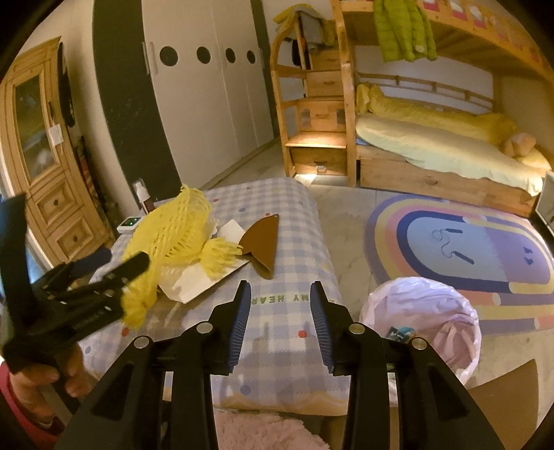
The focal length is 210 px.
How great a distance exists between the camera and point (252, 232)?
12.55 inches

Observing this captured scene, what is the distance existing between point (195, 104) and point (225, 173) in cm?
67.3

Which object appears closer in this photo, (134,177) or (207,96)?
(134,177)

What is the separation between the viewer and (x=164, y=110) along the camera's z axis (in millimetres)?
1042

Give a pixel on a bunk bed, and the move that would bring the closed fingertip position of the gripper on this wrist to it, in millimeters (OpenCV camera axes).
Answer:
(432, 149), offset (874, -530, 786)

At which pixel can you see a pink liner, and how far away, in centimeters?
(422, 322), 41.1 centimeters

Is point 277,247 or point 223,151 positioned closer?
point 277,247

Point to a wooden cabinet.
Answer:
(45, 156)

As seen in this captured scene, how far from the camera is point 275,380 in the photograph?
0.529 feet

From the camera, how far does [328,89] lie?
1.527 meters

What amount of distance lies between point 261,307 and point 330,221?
885 millimetres

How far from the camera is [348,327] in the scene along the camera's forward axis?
3.01 inches

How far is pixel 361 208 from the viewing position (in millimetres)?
1106

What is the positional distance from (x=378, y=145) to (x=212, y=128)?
1238 mm

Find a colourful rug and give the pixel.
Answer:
(467,253)

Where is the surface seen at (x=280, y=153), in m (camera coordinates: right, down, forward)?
(0.006, -0.837, 2.078)

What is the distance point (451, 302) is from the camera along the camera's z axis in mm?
339

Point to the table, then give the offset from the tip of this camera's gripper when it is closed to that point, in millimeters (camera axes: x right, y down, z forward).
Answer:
(284, 312), offset (4, 47, 93)

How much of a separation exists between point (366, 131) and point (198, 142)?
1.161 metres

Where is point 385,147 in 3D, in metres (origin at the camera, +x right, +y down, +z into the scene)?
(0.600, -0.502, 1.033)

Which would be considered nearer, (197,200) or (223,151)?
(197,200)

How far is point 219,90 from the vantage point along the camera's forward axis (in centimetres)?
143.3

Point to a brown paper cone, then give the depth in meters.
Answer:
(263, 242), 0.297 meters
